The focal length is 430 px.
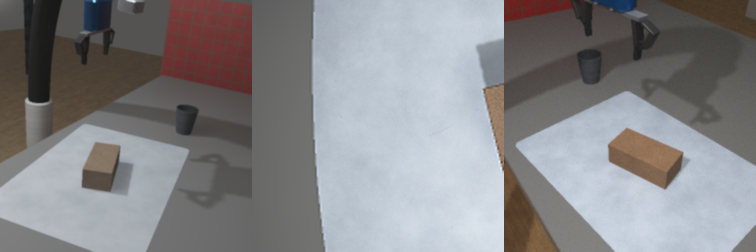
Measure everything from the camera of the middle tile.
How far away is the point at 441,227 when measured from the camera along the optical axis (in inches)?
14.99

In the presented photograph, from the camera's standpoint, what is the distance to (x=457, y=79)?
1.188ft

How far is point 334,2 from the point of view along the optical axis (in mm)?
396

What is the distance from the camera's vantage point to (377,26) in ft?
1.257
